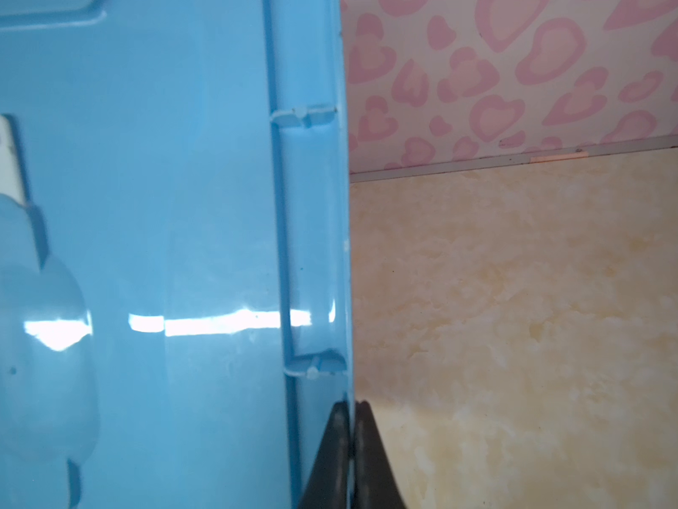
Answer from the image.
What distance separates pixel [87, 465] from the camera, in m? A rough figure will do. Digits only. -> 0.12
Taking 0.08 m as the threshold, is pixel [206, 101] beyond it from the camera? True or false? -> true
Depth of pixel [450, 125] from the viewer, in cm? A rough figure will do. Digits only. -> 44
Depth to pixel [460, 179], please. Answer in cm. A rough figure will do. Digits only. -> 45
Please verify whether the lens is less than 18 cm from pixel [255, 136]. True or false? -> true
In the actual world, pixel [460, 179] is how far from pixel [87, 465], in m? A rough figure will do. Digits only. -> 0.48
